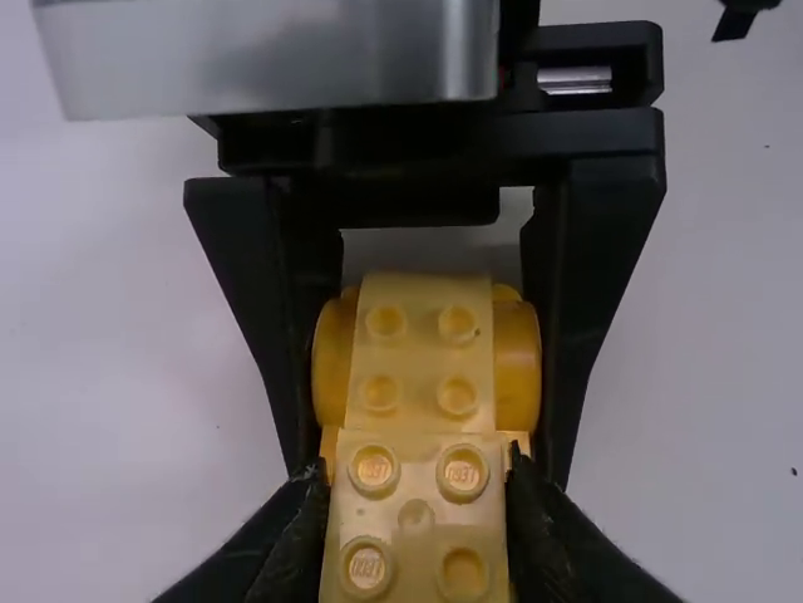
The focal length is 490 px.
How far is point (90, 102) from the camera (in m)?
0.051
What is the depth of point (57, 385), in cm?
15.4
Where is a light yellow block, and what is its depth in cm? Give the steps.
Location: (417, 511)
Edges: (330, 516), (503, 516)
Size in pixels = 503 − 330 = 173 px
Physical size ≈ 3.1 cm
Distance = focal length × physical size / size in pixels = 490 × 3.1 / 173 = 8.8 cm
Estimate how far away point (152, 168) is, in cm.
20.2
